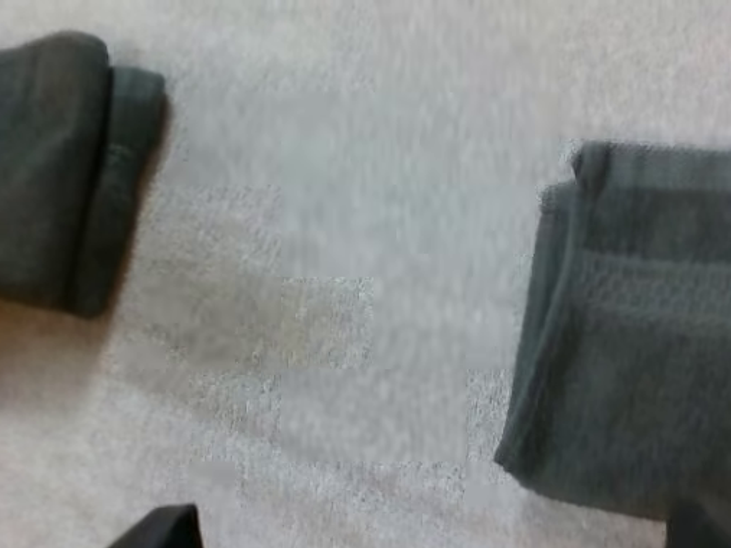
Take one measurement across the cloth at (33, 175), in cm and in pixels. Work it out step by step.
True span ≈ 15.6 cm
Opposite edges: (0, 296), (74, 32)
Apparent span = sqrt((74 - 0)^2 + (296 - 32)^2) = 274 px
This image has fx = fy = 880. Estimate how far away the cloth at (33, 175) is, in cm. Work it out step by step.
Distance from the camera = focal length * true span / apparent span = 880 * 15.6 / 274 = 50.1 cm
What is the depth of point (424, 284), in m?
0.44
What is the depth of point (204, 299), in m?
0.50
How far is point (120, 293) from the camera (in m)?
0.52
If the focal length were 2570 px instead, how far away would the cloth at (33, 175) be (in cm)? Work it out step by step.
Distance from the camera = focal length * true span / apparent span = 2570 * 15.6 / 274 = 146.3 cm
